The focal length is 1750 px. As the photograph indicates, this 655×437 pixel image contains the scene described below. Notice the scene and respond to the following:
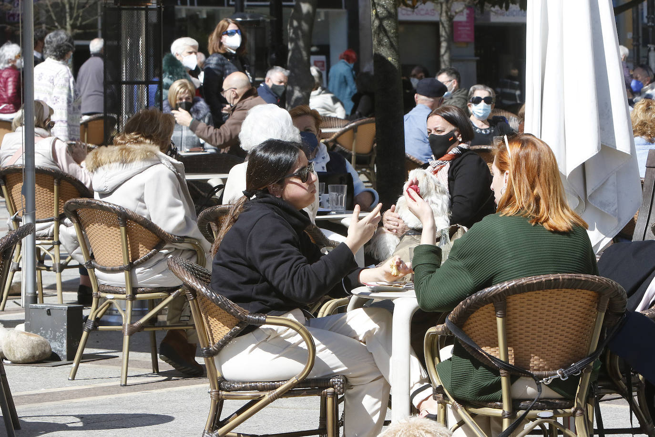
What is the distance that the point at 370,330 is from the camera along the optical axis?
7.00 metres

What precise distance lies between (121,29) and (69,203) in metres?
6.04

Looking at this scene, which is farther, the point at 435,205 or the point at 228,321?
the point at 435,205

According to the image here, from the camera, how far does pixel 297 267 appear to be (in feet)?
20.9

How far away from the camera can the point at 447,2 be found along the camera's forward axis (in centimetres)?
3984

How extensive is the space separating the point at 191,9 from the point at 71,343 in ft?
112

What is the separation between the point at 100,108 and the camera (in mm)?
22875

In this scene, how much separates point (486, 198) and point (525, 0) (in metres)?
24.0

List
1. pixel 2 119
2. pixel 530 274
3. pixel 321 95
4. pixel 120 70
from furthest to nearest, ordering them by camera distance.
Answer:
1. pixel 321 95
2. pixel 2 119
3. pixel 120 70
4. pixel 530 274

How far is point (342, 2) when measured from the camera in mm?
47750

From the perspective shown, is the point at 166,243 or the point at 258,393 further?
the point at 166,243

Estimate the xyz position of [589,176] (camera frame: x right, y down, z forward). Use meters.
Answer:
(1.34, -0.21, 8.99)

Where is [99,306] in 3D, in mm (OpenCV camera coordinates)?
(-1396, 538, 10719)

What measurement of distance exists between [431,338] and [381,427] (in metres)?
0.53

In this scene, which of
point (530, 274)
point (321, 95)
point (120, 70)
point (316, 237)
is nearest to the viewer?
point (530, 274)

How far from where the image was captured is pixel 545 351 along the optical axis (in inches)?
226

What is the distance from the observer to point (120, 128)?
628 inches

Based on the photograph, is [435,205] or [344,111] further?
[344,111]

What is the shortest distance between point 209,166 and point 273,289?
8135 millimetres

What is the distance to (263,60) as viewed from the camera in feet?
82.0

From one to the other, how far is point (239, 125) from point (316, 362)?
325 inches

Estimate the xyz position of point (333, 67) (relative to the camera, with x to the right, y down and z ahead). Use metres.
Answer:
(0.10, -2.58, 29.89)

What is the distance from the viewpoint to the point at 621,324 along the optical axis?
600 centimetres
